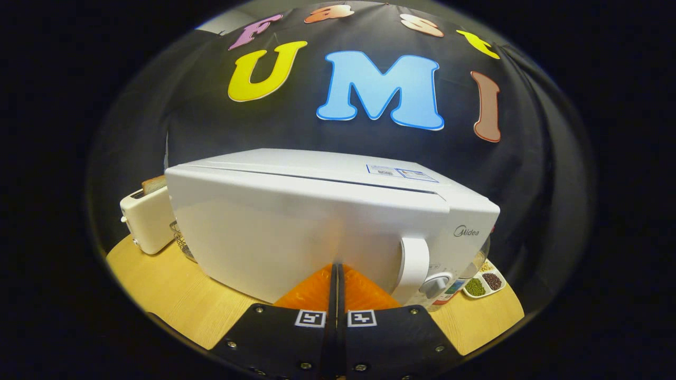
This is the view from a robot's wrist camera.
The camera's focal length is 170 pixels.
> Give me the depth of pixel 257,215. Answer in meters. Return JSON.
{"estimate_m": 0.129}
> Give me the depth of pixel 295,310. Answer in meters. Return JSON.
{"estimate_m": 0.066}
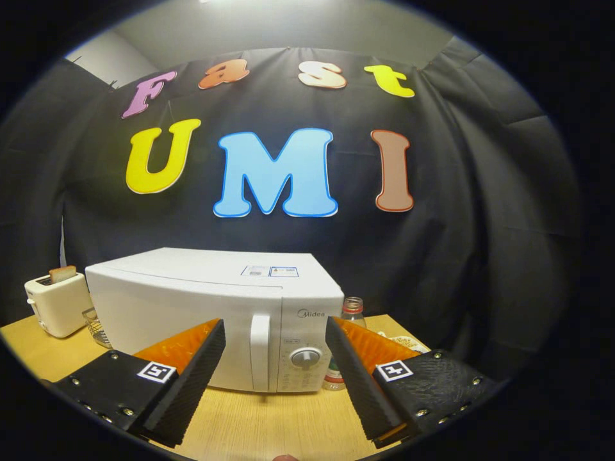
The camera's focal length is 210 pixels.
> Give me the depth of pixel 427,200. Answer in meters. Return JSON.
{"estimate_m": 0.589}
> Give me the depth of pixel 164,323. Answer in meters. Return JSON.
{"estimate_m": 0.198}
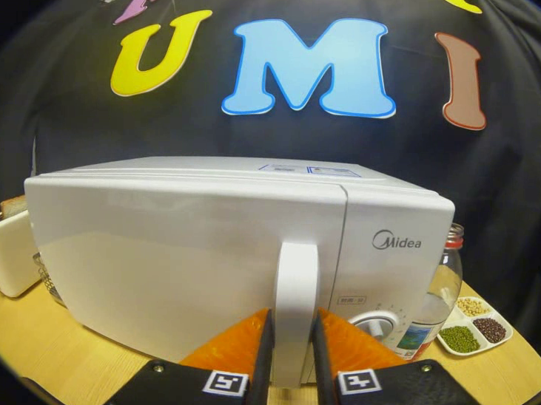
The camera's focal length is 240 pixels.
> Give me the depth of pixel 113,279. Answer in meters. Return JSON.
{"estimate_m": 0.151}
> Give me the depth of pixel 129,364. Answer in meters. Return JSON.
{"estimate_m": 0.188}
